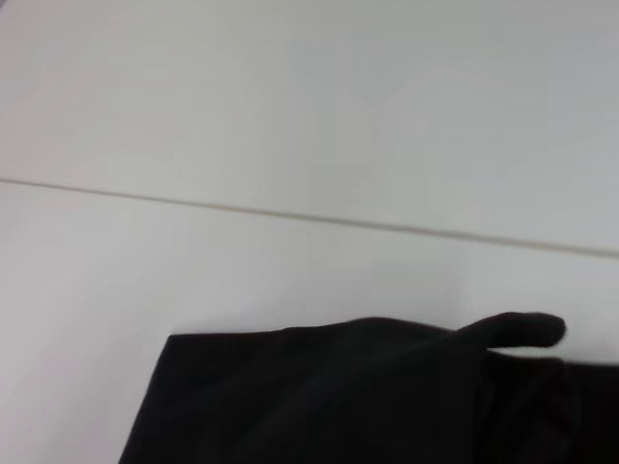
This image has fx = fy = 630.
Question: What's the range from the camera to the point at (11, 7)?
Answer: 72.6 centimetres.

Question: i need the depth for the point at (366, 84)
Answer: 47.3 centimetres.

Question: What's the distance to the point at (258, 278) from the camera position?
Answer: 40.3 centimetres.

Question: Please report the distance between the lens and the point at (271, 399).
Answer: 33.2 centimetres.

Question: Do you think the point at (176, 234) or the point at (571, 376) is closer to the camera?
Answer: The point at (571, 376).

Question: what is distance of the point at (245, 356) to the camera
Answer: 35.9 centimetres.

